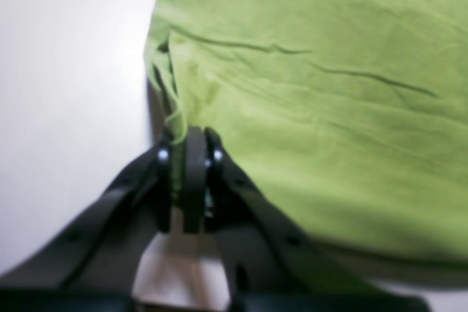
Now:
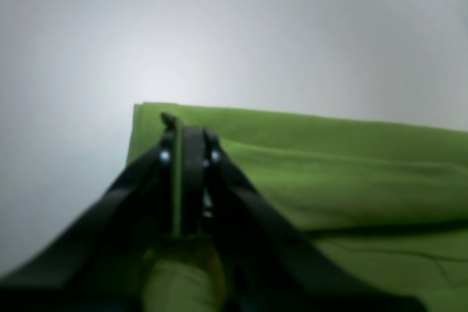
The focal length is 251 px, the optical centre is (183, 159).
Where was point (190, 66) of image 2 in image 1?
out of view
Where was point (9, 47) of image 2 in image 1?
out of view
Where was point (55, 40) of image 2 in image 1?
out of view
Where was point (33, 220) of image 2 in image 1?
[80, 82]
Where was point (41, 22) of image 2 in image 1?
out of view
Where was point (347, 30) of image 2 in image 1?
out of view
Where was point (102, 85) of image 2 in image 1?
out of view
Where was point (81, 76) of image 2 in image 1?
out of view
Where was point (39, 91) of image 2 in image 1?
out of view
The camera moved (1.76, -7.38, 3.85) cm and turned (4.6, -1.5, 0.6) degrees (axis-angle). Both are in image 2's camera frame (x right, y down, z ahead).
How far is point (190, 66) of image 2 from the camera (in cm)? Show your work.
Match in image 1: out of view, so can't triangulate
Depth ~ 17.1 cm
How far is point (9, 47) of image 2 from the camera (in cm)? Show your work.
Match in image 1: out of view, so can't triangulate
Depth ~ 17.6 cm
